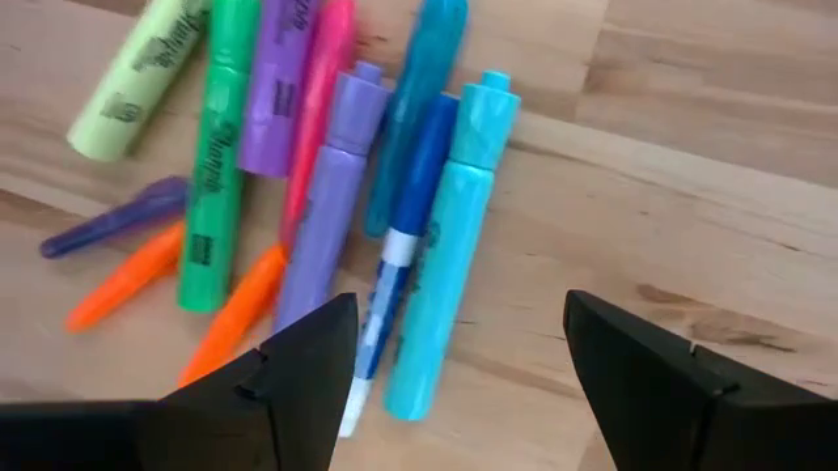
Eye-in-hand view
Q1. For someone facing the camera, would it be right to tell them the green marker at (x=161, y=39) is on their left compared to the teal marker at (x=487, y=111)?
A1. no

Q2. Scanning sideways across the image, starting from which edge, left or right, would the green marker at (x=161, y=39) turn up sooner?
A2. left

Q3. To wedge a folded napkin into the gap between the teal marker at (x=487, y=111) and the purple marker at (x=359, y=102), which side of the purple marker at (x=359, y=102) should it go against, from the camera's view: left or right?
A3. right

